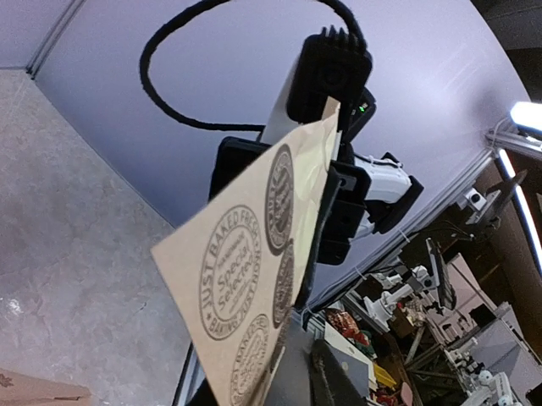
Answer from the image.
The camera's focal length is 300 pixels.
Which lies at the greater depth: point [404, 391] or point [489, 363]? point [489, 363]
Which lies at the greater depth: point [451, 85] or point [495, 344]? point [495, 344]
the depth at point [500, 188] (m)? 0.608 meters
